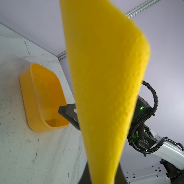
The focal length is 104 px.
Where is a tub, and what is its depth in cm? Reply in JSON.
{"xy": [31, 114], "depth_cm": 32.3}
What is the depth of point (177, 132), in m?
0.692
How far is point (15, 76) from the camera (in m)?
0.360
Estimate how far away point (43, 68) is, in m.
0.433
